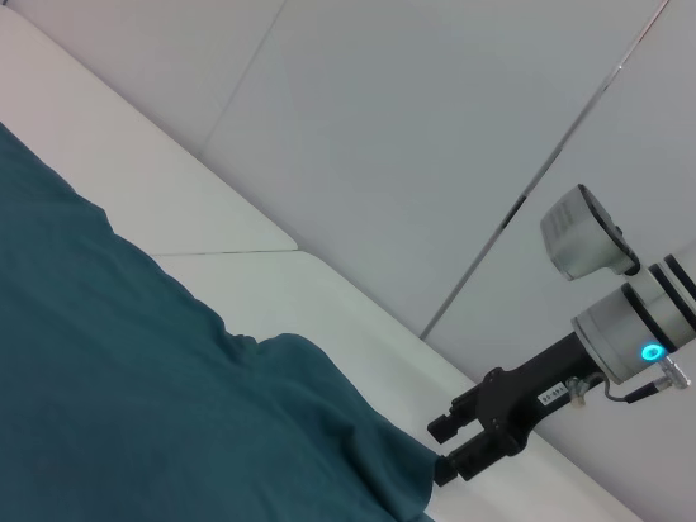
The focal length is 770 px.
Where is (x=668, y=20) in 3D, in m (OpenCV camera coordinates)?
(0.314, -0.236, 0.764)

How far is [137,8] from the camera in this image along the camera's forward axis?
3.432 ft

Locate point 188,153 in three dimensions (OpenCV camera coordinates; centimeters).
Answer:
(-20.9, -14.1, 101.2)

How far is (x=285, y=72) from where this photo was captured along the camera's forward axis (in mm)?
957

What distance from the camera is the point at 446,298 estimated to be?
0.880m

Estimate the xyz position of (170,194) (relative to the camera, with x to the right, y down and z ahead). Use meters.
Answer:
(-0.192, -0.072, 0.836)

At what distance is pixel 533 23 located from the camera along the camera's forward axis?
820mm

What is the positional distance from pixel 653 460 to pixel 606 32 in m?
0.440

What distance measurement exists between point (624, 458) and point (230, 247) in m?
0.463

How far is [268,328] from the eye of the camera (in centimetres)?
67.6

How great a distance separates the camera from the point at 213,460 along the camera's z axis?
0.462 metres

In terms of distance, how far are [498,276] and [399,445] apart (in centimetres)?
32.2

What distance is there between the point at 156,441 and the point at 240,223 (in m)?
0.461

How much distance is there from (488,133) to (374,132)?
13.7cm

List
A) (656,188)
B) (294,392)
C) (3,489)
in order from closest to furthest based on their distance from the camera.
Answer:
(3,489) → (294,392) → (656,188)

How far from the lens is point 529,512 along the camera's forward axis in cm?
65.6

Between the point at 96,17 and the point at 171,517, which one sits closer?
the point at 171,517

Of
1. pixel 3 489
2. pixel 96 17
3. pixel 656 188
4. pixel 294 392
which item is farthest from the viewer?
pixel 96 17

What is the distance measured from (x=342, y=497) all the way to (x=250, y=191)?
0.556 meters

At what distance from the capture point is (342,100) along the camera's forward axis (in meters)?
0.924

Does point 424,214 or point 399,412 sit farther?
point 424,214

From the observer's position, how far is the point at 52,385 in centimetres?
43.9

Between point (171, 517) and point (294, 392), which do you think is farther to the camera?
point (294, 392)
